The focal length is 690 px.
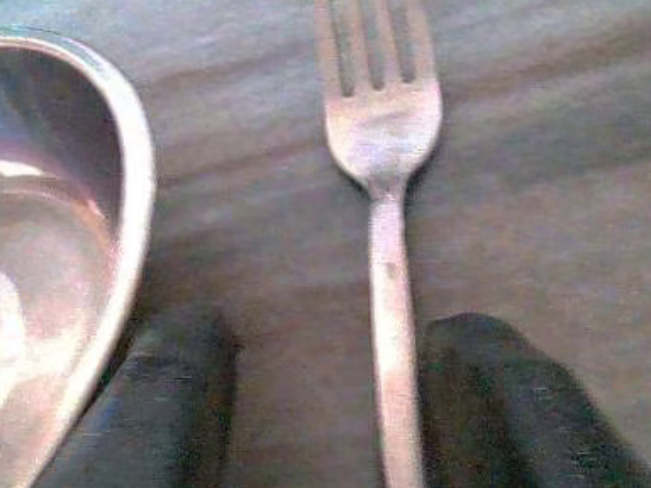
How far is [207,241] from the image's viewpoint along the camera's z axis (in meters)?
0.132

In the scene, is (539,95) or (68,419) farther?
(539,95)

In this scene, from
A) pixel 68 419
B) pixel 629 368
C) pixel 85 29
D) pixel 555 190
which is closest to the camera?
pixel 68 419

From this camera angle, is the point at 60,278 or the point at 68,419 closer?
the point at 68,419

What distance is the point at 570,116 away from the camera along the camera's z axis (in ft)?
0.413

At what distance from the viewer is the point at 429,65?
0.141m

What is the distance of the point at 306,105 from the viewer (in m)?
0.147

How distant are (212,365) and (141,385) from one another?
1.7 cm

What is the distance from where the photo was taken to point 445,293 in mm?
108

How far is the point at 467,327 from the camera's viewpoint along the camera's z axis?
0.104 metres

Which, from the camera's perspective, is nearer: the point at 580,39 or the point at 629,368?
the point at 629,368

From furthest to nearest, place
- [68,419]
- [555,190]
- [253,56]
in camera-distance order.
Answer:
[253,56] > [555,190] > [68,419]

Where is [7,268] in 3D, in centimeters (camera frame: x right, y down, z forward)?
(-7.0, 0.5, 14.4)

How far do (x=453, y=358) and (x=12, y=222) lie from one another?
0.105 metres

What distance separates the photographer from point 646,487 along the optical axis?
68 mm

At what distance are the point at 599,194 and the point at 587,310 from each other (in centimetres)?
2.3

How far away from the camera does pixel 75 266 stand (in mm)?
136

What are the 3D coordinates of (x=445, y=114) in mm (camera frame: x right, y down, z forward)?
(22, -24, 134)

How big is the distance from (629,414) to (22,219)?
0.126m

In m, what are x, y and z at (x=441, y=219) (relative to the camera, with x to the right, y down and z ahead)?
(0.019, -0.004, 0.119)

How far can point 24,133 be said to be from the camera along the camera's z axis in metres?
0.148

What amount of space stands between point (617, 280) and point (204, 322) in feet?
0.200

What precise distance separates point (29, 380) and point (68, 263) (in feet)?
0.084
